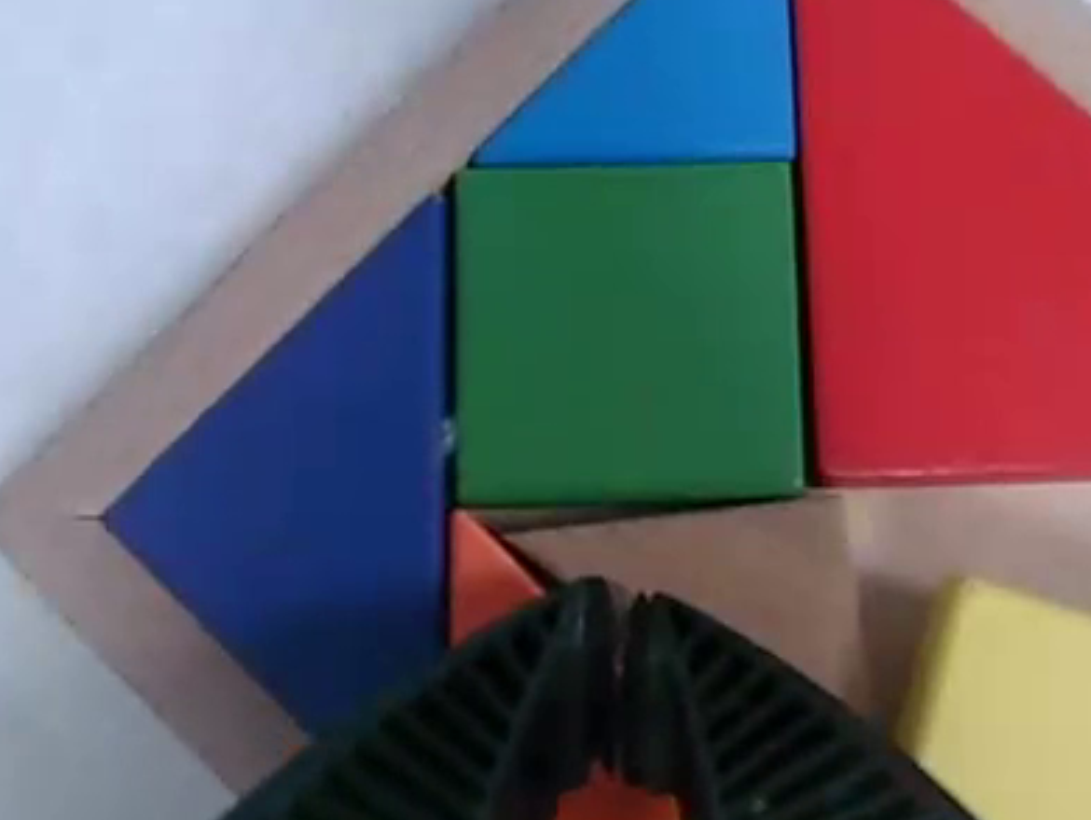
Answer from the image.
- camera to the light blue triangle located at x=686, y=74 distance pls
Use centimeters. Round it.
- In this image, the depth of the light blue triangle located at x=686, y=74 is roughly 13 centimeters.
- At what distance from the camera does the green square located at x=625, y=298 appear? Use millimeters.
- From the viewpoint of this photo, the green square located at x=625, y=298 is 131 millimeters away.
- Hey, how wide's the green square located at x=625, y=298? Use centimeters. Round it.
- The green square located at x=625, y=298 is roughly 4 centimeters across.
